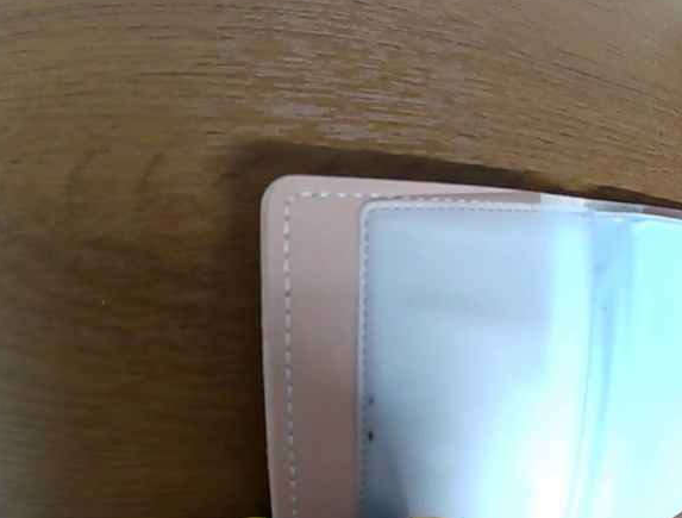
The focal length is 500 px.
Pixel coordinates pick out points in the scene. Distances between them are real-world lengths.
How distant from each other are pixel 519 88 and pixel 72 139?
92 millimetres

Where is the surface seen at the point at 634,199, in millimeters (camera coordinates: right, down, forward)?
(77, -17, 115)

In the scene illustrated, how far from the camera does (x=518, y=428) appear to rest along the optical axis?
0.098 m

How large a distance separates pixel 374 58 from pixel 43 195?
0.066 m

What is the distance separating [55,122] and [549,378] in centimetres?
11.0

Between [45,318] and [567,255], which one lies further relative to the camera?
[567,255]

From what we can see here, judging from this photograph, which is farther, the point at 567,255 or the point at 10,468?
the point at 567,255

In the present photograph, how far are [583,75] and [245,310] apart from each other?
0.322ft

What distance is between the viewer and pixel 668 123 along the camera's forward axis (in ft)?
0.397

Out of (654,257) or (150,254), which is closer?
(150,254)

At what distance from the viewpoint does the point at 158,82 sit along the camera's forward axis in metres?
0.080

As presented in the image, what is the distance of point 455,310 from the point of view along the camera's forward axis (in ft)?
0.303

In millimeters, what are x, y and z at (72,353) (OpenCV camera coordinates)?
(-46, 16, 76)

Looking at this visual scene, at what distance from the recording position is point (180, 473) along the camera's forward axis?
0.082 meters

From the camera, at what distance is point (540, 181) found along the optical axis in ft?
0.342

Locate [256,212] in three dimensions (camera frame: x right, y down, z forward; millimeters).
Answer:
(-15, -8, 86)

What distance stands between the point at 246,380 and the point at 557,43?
104mm

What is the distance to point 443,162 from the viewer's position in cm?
9.7

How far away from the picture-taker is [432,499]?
0.092m

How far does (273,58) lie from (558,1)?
7.7 centimetres

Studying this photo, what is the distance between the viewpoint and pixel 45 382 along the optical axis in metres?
0.074
